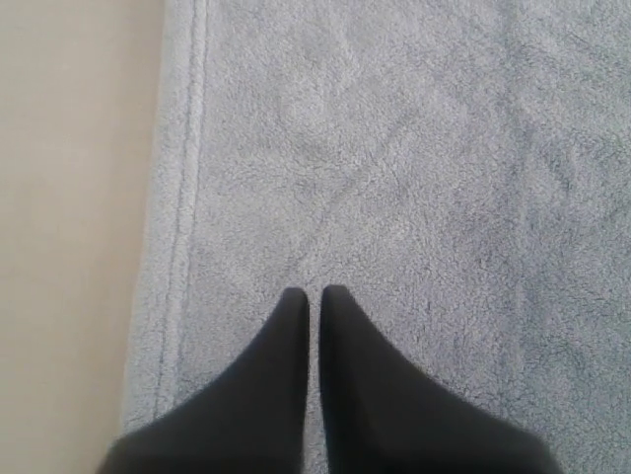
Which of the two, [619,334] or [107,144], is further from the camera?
[107,144]

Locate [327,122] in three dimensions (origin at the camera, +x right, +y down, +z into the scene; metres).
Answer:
(0.007, -0.044, 0.230)

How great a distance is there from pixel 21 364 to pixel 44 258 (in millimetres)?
46

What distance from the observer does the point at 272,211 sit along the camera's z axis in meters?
0.220

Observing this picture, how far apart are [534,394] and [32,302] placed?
0.713 feet

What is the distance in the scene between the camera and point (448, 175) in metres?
0.222

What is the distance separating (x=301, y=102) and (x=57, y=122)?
0.388 ft

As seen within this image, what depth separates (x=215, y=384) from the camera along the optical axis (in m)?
0.073

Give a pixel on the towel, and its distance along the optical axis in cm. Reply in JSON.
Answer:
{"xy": [394, 148], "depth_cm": 22.6}

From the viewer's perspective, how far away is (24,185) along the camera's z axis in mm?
230

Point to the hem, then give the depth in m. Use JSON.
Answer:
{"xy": [182, 218], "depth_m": 0.220}

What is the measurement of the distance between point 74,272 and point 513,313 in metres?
0.192

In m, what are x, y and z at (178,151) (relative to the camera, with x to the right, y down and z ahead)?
(-0.063, -0.030, 0.228)

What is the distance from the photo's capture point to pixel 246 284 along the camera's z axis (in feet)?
0.699

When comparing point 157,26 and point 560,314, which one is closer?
point 560,314

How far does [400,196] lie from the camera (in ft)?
0.722

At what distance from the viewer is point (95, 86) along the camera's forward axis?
0.791ft

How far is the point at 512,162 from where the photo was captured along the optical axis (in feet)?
0.729

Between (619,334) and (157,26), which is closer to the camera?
(619,334)
